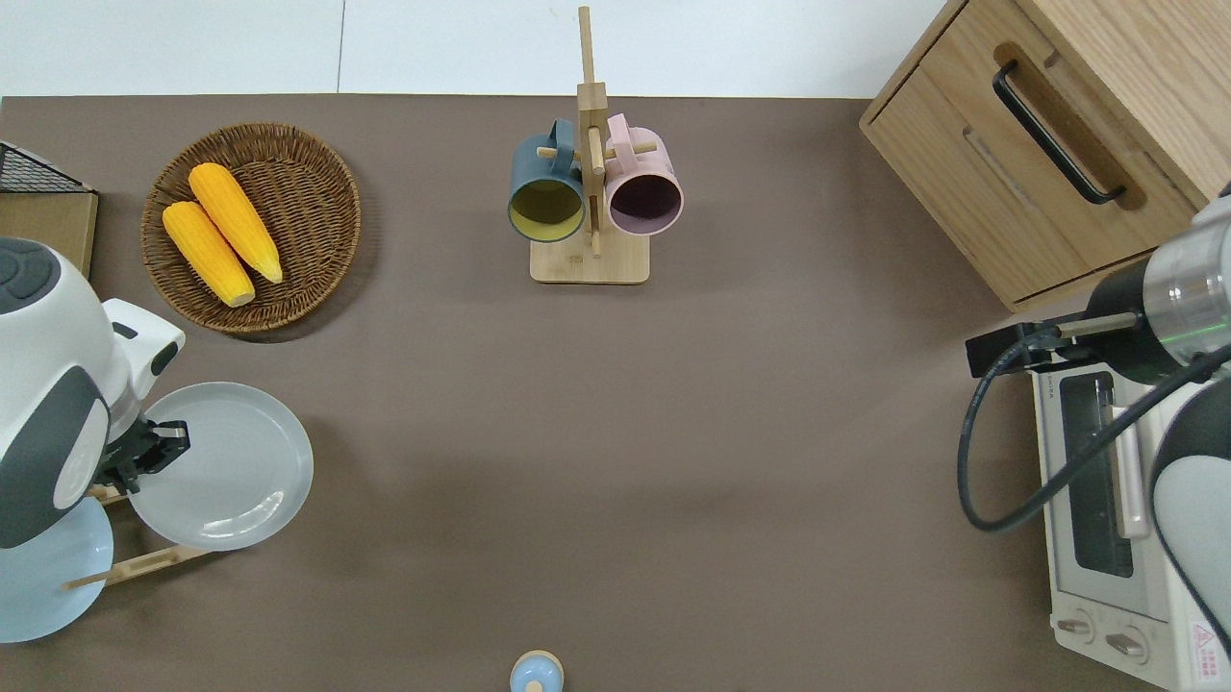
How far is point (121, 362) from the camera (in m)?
0.49
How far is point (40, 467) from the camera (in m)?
0.38
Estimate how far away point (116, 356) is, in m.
0.48
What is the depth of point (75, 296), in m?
0.41
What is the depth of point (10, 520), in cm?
37.0
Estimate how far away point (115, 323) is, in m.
0.53
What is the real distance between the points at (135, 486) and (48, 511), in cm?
29.2
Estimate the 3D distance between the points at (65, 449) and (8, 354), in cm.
6.1
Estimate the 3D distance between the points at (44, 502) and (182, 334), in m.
0.20
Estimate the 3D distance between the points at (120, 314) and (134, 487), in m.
0.21
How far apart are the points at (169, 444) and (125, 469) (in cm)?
3.8
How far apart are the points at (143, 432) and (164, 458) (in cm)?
6.9
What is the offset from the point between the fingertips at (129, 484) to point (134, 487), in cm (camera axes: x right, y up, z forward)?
1.4, 0.0, -1.3
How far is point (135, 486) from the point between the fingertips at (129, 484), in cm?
2.2
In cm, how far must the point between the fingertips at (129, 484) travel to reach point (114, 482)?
4.5
